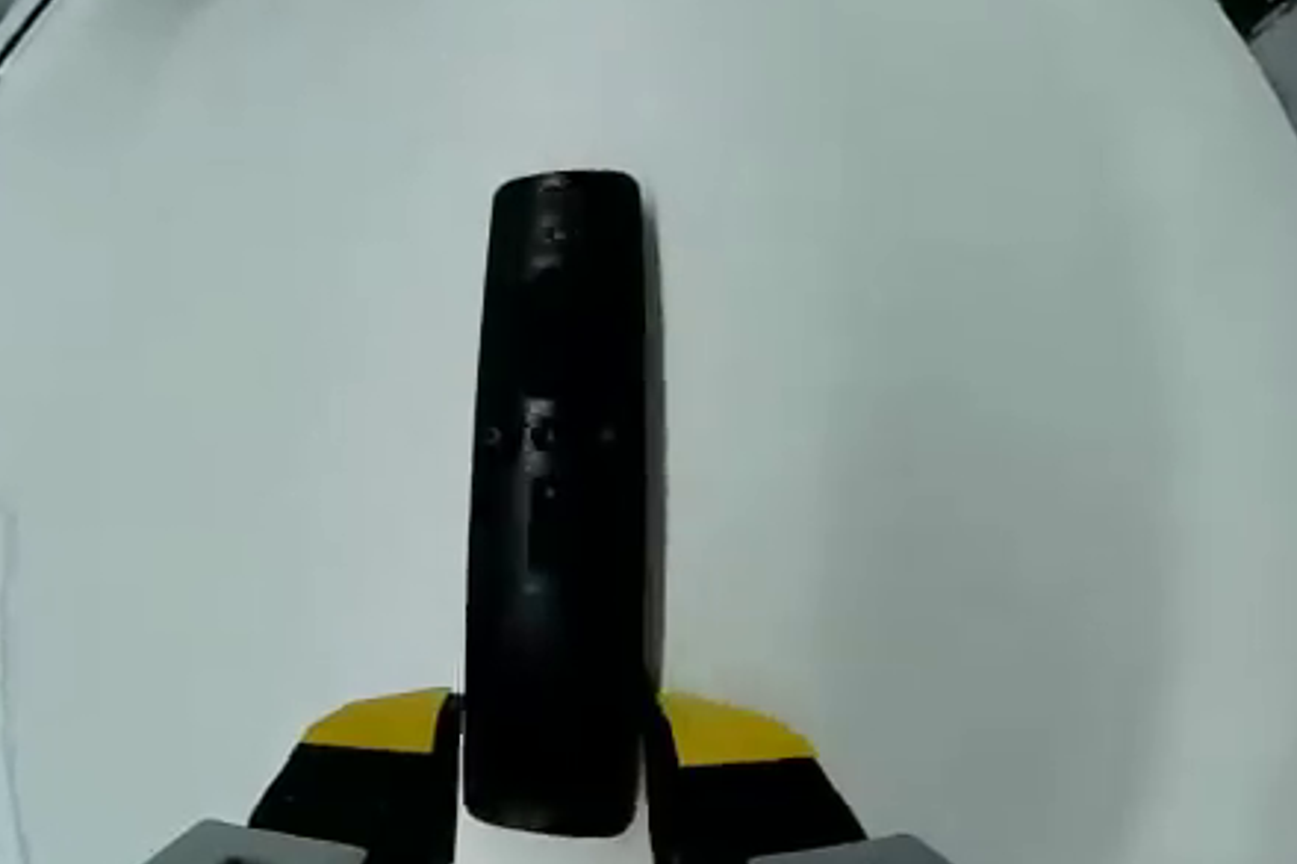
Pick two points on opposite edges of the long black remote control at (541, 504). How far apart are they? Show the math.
Actual span ≈ 3.7 cm
Endpoints: (473, 504), (647, 504)
Span in pixels = 647 - 473 = 174 px
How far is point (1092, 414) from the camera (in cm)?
11.6
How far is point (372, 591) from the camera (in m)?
0.142
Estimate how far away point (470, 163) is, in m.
0.173
